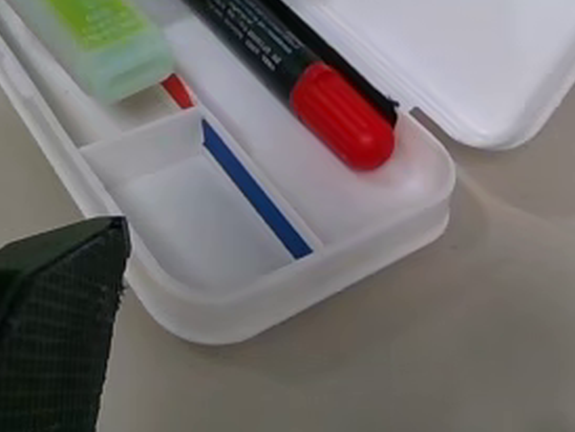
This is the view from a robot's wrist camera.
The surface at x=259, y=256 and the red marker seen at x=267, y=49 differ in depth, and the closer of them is the surface at x=259, y=256.
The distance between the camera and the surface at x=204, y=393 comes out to 7.5 inches.
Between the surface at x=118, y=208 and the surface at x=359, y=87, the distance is 3.1 inches.
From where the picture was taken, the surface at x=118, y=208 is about 8.3 inches away.
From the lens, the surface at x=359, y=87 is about 9.4 inches away.
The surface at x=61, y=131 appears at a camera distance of 8.9 inches.
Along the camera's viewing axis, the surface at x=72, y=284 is 3.4 inches out.
